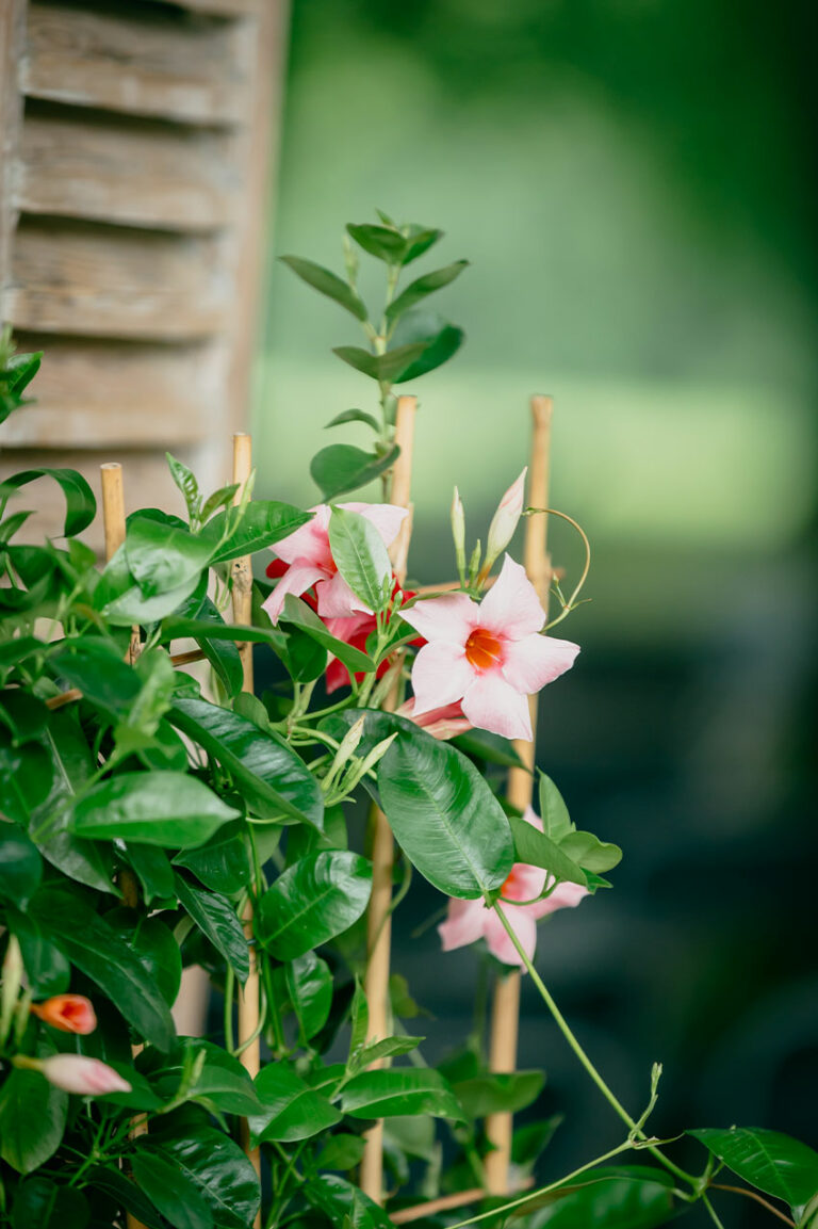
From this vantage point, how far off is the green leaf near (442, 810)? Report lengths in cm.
approximately 63.6 centimeters

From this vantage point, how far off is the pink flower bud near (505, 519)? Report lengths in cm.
approximately 65.0 centimeters

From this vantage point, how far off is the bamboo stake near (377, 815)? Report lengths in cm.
approximately 73.1 centimeters

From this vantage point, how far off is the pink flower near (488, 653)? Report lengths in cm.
approximately 65.3 centimeters

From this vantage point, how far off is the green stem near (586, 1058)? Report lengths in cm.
approximately 64.2 centimeters

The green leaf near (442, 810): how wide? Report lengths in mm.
approximately 42 millimeters

